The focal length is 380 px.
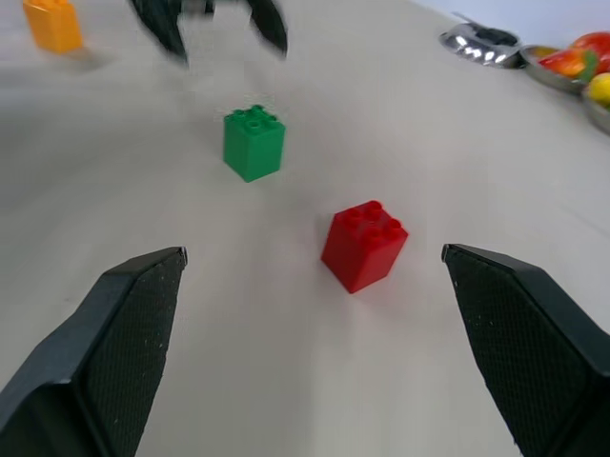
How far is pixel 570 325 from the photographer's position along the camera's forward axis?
0.203 feet

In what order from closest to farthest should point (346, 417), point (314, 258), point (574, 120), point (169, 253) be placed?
point (169, 253) → point (346, 417) → point (314, 258) → point (574, 120)

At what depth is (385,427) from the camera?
16.6 centimetres

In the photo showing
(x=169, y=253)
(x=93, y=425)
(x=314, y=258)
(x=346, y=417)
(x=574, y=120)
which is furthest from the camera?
(x=574, y=120)

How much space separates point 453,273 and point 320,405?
10.4 centimetres

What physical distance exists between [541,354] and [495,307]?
0.015 m

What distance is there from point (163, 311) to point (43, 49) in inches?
16.32

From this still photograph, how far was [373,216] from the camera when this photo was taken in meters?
0.208

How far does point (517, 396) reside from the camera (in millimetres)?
70

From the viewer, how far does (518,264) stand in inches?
3.06

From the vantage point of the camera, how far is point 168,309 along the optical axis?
9.0 centimetres

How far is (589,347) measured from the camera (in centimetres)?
5.8

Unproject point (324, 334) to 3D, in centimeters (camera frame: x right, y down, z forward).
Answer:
(1.3, 5.7, 19.9)

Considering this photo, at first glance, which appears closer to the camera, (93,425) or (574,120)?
(93,425)

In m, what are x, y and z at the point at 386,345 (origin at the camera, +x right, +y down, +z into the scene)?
(0.046, 0.062, 0.198)

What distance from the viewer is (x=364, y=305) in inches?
8.49

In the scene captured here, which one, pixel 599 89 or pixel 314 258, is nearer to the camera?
pixel 314 258

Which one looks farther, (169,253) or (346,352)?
(346,352)

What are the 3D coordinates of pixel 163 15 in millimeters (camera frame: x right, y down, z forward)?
(-83, -130, 227)

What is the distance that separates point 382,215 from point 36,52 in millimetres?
385

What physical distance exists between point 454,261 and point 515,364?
3.3 cm

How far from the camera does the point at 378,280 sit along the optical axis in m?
0.229

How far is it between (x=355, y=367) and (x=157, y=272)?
0.133 metres
